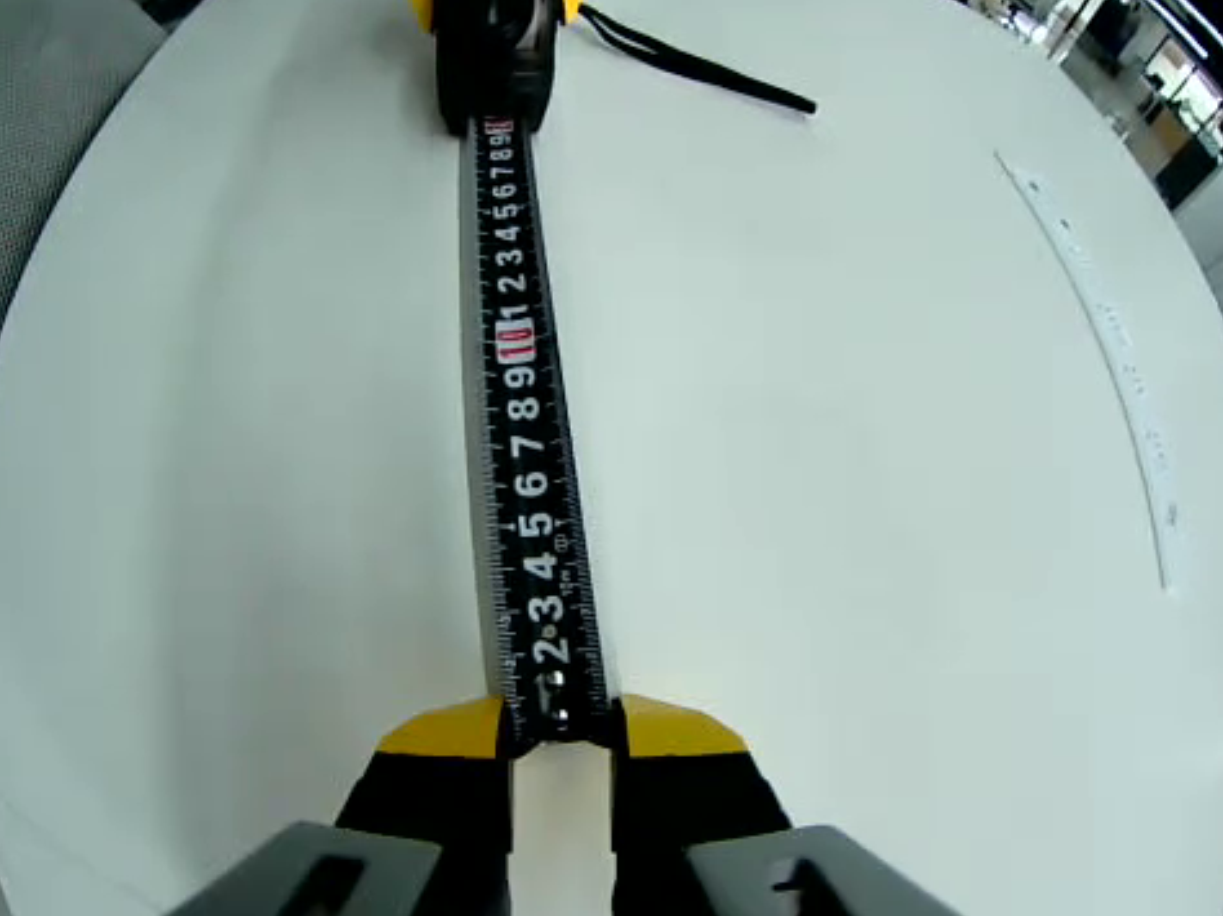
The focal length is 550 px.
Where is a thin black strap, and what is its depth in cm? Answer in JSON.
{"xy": [628, 39], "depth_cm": 22.4}
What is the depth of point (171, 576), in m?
0.125
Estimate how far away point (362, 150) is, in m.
0.184
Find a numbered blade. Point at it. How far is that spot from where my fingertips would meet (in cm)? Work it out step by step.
Where the fingertips would meet: at (581, 693), depth ≈ 12.5 cm
Numbered blade: at (532, 535), depth ≈ 12.1 cm
Forward = object depth − fingertip depth = 12.1 − 12.5 = -0.4 cm
Right of the fingertips ≈ -1.1 cm
Down from the fingertips ≈ -4.1 cm
Distance = √(forward² + right² + down²) = √((-0.4)² + (-1.1)² + (-4.1)²) = 4.3 cm
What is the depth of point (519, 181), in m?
0.156
